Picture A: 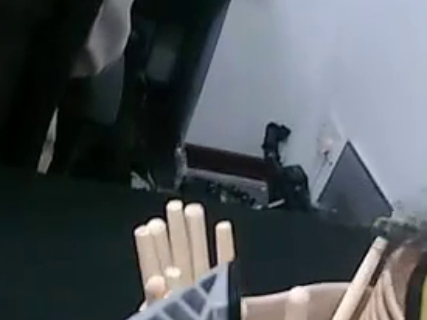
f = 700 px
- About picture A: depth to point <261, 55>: 1.96 m.
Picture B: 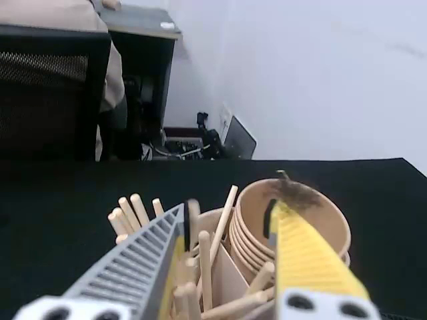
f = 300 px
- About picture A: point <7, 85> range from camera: 0.63 m.
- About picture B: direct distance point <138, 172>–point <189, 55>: 1.46 m.
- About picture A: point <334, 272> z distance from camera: 0.52 m.
